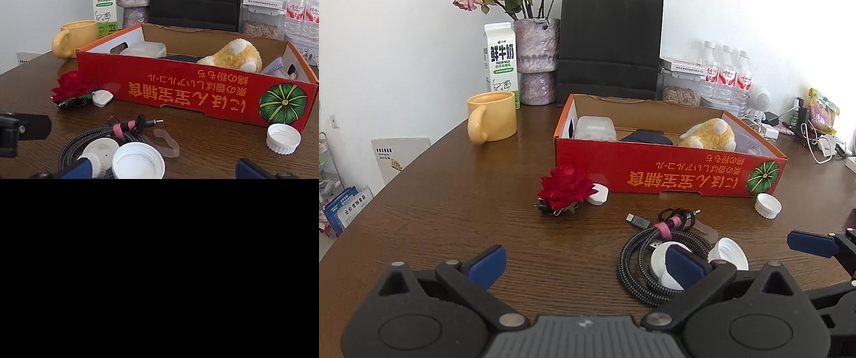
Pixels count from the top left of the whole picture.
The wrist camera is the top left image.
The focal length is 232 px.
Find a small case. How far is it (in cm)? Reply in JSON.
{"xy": [103, 98], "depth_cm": 31.1}
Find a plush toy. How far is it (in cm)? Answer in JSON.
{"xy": [236, 59], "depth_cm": 28.2}
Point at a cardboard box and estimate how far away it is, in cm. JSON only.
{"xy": [196, 93], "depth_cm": 27.8}
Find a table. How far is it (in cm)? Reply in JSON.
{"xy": [227, 161], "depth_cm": 22.1}
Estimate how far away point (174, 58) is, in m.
0.380
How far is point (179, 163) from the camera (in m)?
0.221
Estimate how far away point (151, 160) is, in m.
0.178
